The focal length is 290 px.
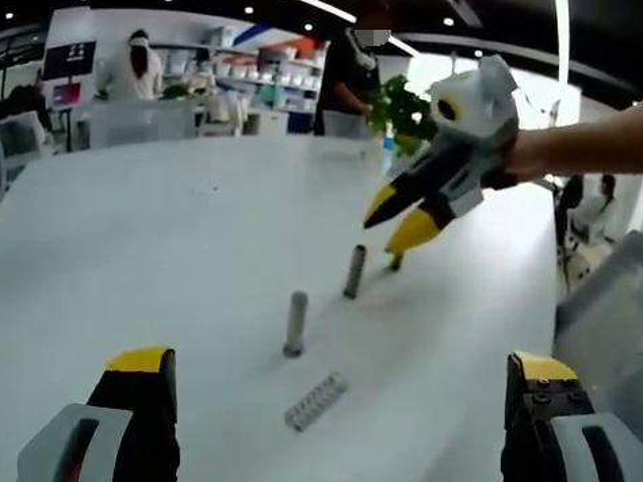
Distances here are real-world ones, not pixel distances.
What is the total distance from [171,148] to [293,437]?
3.045 ft

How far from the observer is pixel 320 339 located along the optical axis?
238mm

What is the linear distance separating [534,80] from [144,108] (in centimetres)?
519.3

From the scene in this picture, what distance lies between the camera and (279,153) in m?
0.918

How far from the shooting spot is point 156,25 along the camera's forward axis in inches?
121.66

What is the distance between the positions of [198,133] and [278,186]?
7.928ft

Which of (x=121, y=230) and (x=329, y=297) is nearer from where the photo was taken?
(x=329, y=297)

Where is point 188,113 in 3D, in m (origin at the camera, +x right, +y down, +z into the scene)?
(-0.556, -0.509, 1.001)

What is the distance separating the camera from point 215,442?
0.454 ft

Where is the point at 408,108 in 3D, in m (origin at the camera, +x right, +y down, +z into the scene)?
(0.274, -0.424, 0.821)

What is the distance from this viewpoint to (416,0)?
2.988 meters

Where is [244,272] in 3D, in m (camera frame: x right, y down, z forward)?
(-0.085, 0.035, 0.307)

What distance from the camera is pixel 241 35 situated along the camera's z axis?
3962mm

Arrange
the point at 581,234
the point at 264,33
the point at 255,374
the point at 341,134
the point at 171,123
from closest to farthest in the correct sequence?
the point at 255,374 < the point at 171,123 < the point at 341,134 < the point at 581,234 < the point at 264,33

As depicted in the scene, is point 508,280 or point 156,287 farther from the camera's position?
point 508,280

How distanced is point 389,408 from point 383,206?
18.2 centimetres

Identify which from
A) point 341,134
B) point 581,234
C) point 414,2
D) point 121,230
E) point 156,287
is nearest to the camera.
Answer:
point 156,287

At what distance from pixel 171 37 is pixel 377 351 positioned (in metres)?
5.287

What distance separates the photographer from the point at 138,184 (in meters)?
0.492

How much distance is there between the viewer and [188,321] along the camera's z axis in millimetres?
228

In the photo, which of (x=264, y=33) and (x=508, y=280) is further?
(x=264, y=33)

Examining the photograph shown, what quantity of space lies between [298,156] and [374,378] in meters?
0.820

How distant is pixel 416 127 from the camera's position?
32.19 inches
